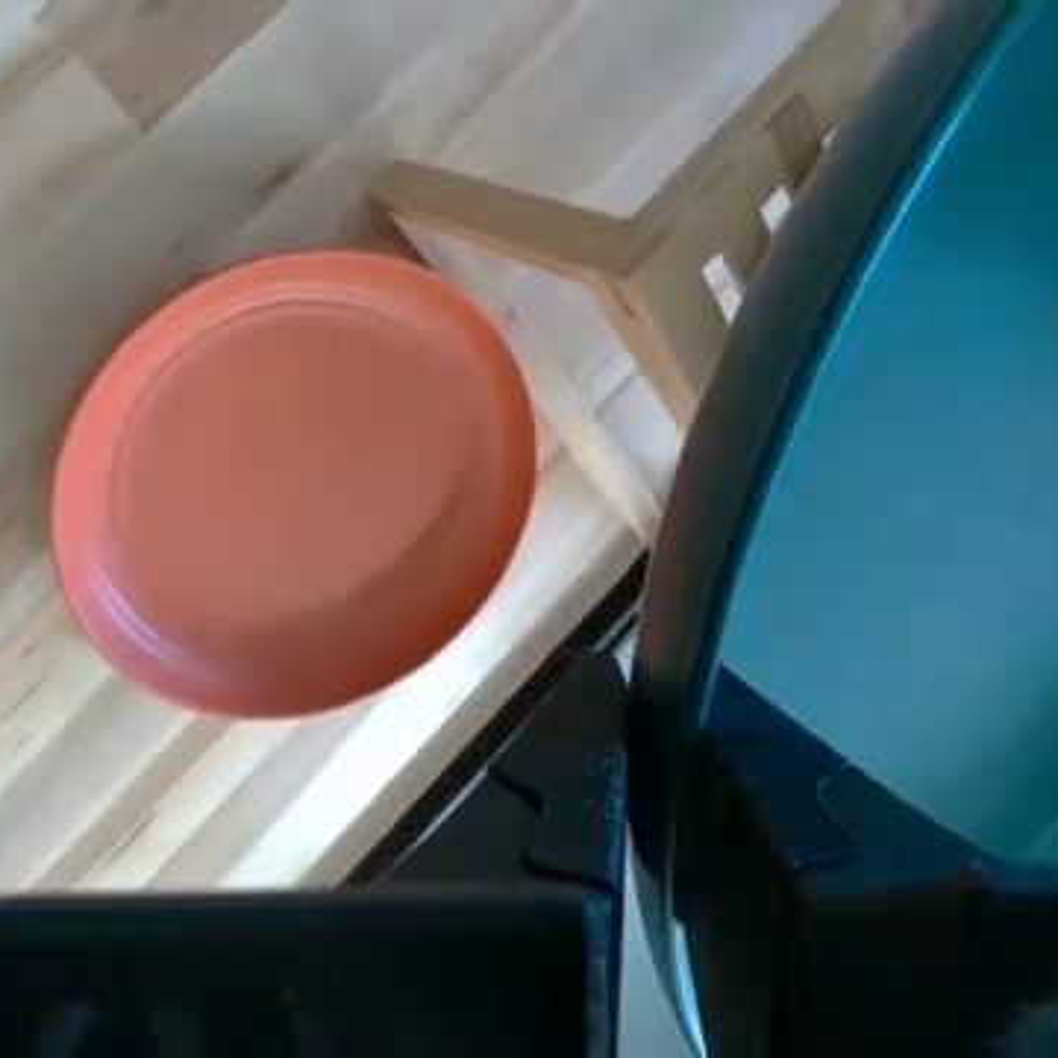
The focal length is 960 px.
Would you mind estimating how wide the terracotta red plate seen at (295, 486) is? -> 19.4 centimeters
